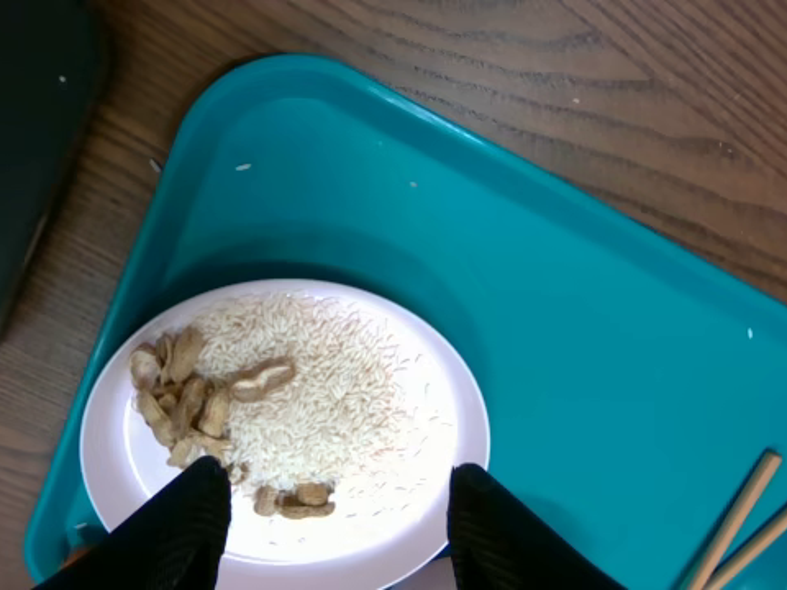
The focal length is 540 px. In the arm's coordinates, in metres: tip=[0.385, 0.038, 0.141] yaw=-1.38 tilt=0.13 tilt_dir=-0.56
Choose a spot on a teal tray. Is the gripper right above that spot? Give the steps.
Teal tray: at (655, 374)
Where the gripper would land: (309, 258)
Error right in the picture ≈ 0.170 m
Error up in the picture ≈ -0.061 m
Picture right, in the arm's axes = (cos(yaw), sin(yaw)) = (cos(-1.38), sin(-1.38)) = (0.190, -0.982)
Picture up, in the arm's axes = (-sin(yaw), cos(yaw)) = (0.982, 0.190)
Move = error right × picture right + error up × picture up = 0.170 × (0.190, -0.982) + (-0.061) × (0.982, 0.190) = (-0.028, -0.179) m
Target = tip + move = (0.385, 0.038) + (-0.028, -0.179) = (0.357, -0.141) m
Length of the move = √((-0.028)² + (-0.179)²) = 0.181 m
Lined up (within 0.02 m)? 0.181 ≥ 0.02, so no
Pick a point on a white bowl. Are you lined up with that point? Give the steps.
White bowl: at (351, 549)
Where the gripper would land: (309, 258)
Error right in the picture ≈ 0.021 m
Error up in the picture ≈ -0.162 m
Picture right, in the arm's axes = (cos(yaw), sin(yaw)) = (cos(-1.38), sin(-1.38)) = (0.190, -0.982)
Picture up, in the arm's axes = (-sin(yaw), cos(yaw)) = (0.982, 0.190)
Move = error right × picture right + error up × picture up = 0.021 × (0.190, -0.982) + (-0.162) × (0.982, 0.190) = (-0.155, -0.051) m
Target = tip + move = (0.385, 0.038) + (-0.155, -0.051) = (0.230, -0.013) m
Length of the move = √((-0.155)² + (-0.051)²) = 0.163 m
Lined up (within 0.02 m)? 0.163 ≥ 0.02, so no
